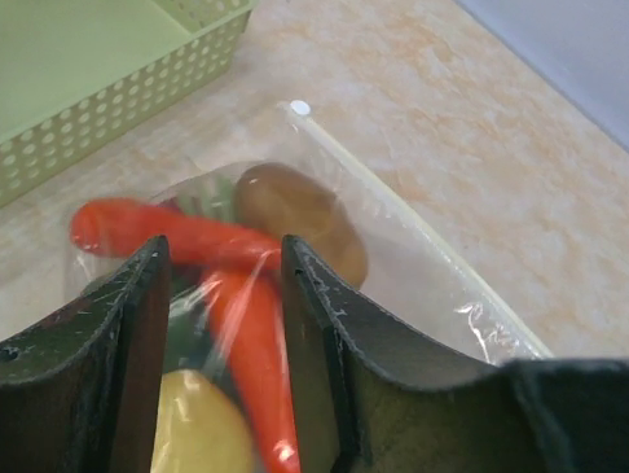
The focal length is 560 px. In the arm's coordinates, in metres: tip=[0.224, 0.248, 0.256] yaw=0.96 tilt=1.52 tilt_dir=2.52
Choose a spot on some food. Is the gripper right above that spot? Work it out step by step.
Food: pixel (205, 438)
Spot straight below the gripper: (155, 439)
Gap right in the image ~ 0.021 m
Gap up in the image ~ -0.012 m
Image right, in the arm's axes = (cos(yaw), sin(yaw)) = (cos(0.96), sin(0.96)) = (0.574, 0.819)
Image up, in the arm's axes = (-sin(yaw), cos(yaw)) = (-0.819, 0.574)
Move = gap right * image right + gap up * image up = 0.021 * (0.574, 0.819) + (-0.012) * (-0.819, 0.574) = (0.022, 0.010) m
Target = tip + move = (0.224, 0.248) + (0.022, 0.010) = (0.246, 0.258) m
Distance to move = sqrt(0.022**2 + 0.010**2) = 0.024 m
Lined up (within 0.02 m)? 0.024 >= 0.02, so no
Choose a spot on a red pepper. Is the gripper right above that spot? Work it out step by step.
Red pepper: pixel (242, 296)
Spot straight below the gripper: (155, 439)
Gap right in the image ~ 0.033 m
Gap up in the image ~ 0.050 m
Image right, in the arm's axes = (cos(yaw), sin(yaw)) = (cos(0.96), sin(0.96)) = (0.574, 0.819)
Image up, in the arm's axes = (-sin(yaw), cos(yaw)) = (-0.819, 0.574)
Move = gap right * image right + gap up * image up = 0.033 * (0.574, 0.819) + 0.050 * (-0.819, 0.574) = (-0.022, 0.056) m
Target = tip + move = (0.224, 0.248) + (-0.022, 0.056) = (0.202, 0.304) m
Distance to move = sqrt((-0.022)**2 + 0.056**2) = 0.060 m
Lined up (within 0.02 m)? 0.060 >= 0.02, so no
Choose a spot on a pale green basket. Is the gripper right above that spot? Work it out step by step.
Pale green basket: pixel (1, 35)
Spot straight below the gripper: (155, 439)
Gap right in the image ~ -0.164 m
Gap up in the image ~ 0.318 m
Image right, in the arm's axes = (cos(yaw), sin(yaw)) = (cos(0.96), sin(0.96)) = (0.574, 0.819)
Image up, in the arm's axes = (-sin(yaw), cos(yaw)) = (-0.819, 0.574)
Move = gap right * image right + gap up * image up = -0.164 * (0.574, 0.819) + 0.318 * (-0.819, 0.574) = (-0.355, 0.048) m
Target = tip + move = (0.224, 0.248) + (-0.355, 0.048) = (-0.131, 0.296) m
Distance to move = sqrt((-0.355)**2 + 0.048**2) = 0.358 m
Lined up (within 0.02 m)? 0.358 >= 0.02, so no
